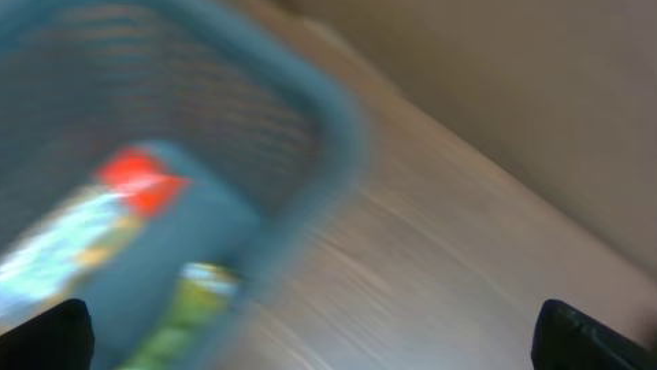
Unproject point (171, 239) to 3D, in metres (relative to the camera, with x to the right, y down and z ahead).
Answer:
(-0.183, 0.063, 0.512)

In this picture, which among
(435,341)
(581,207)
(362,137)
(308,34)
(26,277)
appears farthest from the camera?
(308,34)

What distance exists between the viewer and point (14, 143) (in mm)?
393

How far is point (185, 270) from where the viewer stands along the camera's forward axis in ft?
1.64

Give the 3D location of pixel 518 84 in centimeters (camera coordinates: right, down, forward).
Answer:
(24.3, -13.0, 58.0)

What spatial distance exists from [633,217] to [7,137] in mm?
728

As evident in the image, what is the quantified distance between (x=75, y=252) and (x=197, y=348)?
0.28m

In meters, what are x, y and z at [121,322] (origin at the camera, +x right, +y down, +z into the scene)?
(-0.221, 0.146, 0.465)

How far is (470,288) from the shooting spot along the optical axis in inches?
23.05

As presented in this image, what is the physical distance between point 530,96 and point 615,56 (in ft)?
0.36

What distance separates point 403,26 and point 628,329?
19.81 inches

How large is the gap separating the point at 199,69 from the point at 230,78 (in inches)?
1.59

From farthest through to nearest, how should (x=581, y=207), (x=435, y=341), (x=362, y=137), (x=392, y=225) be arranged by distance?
(x=581, y=207) > (x=392, y=225) > (x=435, y=341) > (x=362, y=137)

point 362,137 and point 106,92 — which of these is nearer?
point 362,137

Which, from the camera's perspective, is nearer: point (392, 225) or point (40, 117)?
point (40, 117)

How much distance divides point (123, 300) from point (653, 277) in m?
0.69

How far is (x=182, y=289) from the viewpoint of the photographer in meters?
0.48

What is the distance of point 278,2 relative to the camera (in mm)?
740

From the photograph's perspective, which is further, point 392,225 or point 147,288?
point 392,225

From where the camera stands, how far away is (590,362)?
0.07 meters

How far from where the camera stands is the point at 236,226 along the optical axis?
0.53 metres

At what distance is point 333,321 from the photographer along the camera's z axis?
0.54 m

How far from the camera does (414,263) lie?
0.59 meters
